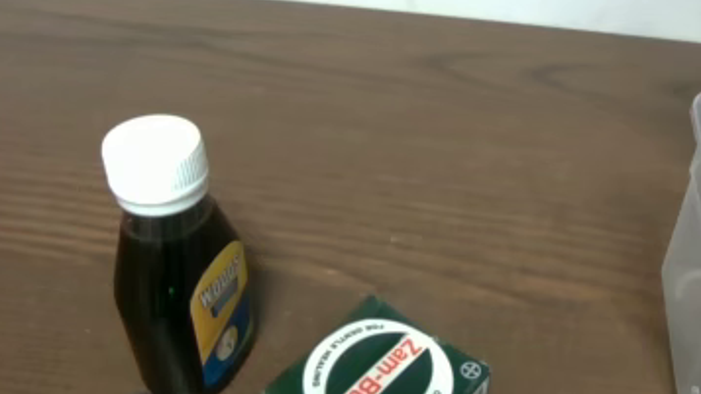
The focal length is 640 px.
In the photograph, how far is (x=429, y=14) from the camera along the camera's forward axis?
1.909ft

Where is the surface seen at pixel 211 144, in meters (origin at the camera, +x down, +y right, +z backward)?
(-0.033, -0.084, -0.418)

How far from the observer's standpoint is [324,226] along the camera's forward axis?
35.3cm

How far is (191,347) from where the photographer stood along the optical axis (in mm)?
246

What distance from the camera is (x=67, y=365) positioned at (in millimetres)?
285

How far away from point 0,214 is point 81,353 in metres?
0.117

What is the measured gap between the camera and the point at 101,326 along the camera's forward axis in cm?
30.1

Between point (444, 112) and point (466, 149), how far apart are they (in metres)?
0.047

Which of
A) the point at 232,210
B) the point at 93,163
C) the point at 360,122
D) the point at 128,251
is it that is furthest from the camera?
the point at 360,122

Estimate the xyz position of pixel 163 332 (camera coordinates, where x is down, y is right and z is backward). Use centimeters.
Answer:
(4.8, -6.4, -23.8)

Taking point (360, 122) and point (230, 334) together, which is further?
point (360, 122)

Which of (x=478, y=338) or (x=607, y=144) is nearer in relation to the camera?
(x=478, y=338)

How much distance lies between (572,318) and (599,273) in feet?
0.125

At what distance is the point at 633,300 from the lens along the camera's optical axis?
0.988 ft

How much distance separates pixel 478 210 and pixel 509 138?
0.275 ft

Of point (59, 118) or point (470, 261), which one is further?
point (59, 118)

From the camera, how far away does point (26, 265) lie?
0.333 m

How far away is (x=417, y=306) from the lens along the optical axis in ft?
0.995

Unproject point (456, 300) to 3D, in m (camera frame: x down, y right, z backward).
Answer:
(0.051, 0.052, -0.306)

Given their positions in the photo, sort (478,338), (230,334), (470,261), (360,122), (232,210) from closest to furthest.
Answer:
(230,334), (478,338), (470,261), (232,210), (360,122)

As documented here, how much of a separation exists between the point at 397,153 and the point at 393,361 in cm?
18.4

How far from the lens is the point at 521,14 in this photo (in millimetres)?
562

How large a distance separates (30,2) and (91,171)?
278mm
